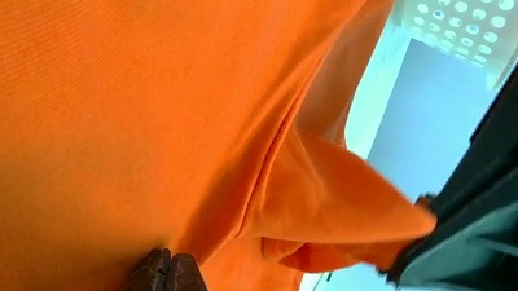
The white perforated basket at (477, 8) sideways from the fingers: how far? Round it. Write numbers in words.
Answer:
right: twenty centimetres
Is the orange cloth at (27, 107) sitting left or right of the fingertips?
Answer:
left
Along the gripper's pointing direction, would the white perforated basket lie beyond a 30 centimetres advance?
Answer:
no
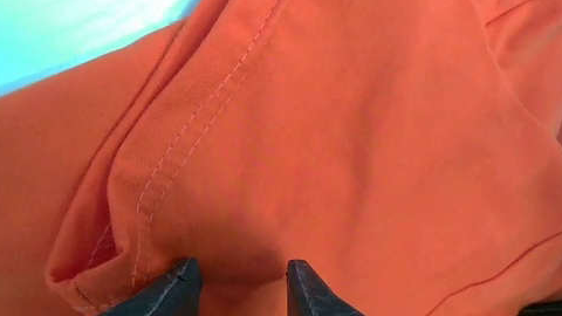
The orange cloth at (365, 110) sideways from the fingers: how far? Round it. Write numbers in words.
Answer:
right: four centimetres
Along the gripper's pointing direction, would the orange cloth lie beyond a 12 centimetres advance?
Answer:
no
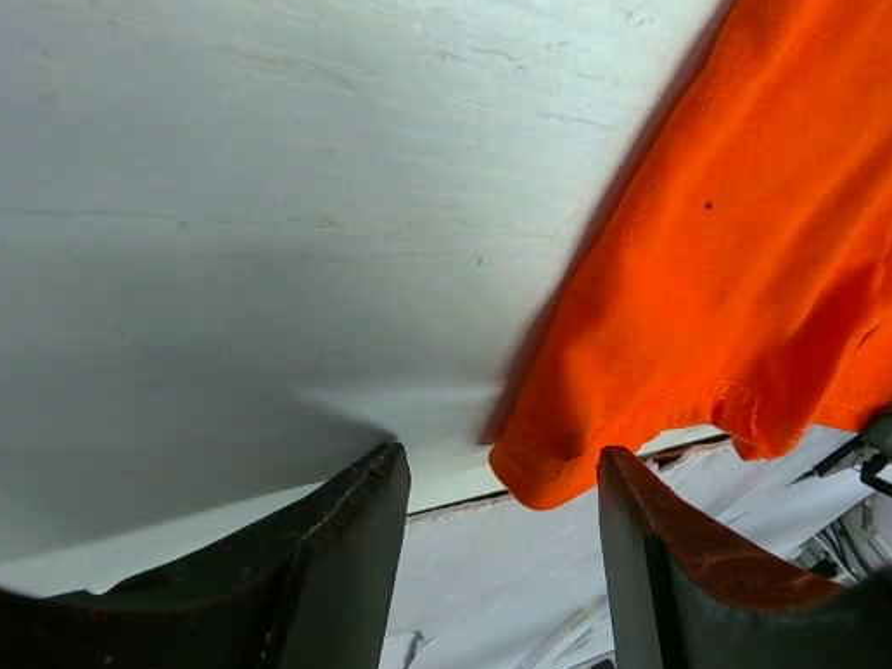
The orange cloth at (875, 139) sideways from the fingers: how far? Round it. Write numbers in words.
Answer:
right: seven centimetres
Along the gripper's pointing direction, would the orange cloth lie beyond a 7 centimetres advance?
Answer:
no
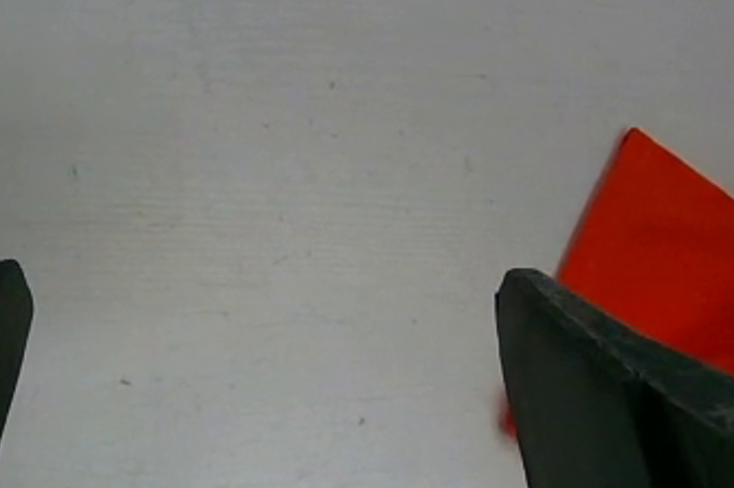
The cloth at (673, 258) sideways from the fingers: how far? Round it. Write numbers in words.
Answer:
right: eighteen centimetres
Along the gripper's pointing direction, would the cloth at (673, 258) lie beyond a 30 centimetres advance?
Answer:
no
